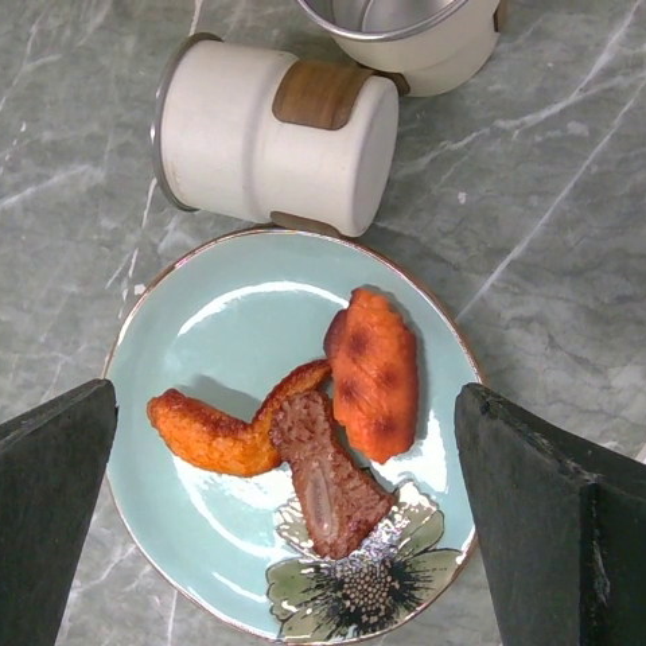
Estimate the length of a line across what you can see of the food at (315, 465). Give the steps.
Physical size ≈ 7.1 cm
Edges: (279, 410), (364, 539)
Size in the image = √((364 - 279)² + (539 - 410)²) = 154 px
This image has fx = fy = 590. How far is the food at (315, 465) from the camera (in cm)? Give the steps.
Depth = focal length · physical size / size in the image = 590 · 7.1 / 154 = 27.2 cm
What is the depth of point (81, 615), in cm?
35.0
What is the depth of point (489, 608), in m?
0.267
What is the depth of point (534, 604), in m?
0.097
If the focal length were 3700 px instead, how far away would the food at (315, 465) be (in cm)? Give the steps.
Depth = focal length · physical size / size in the image = 3700 · 7.1 / 154 = 170.6 cm
